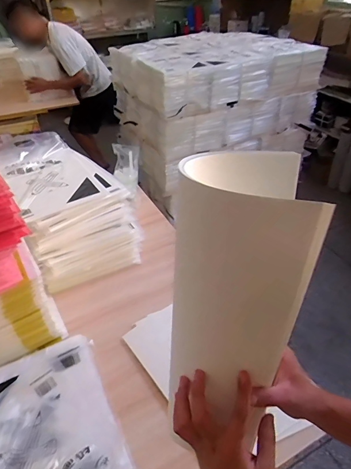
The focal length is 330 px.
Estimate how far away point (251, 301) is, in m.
0.29
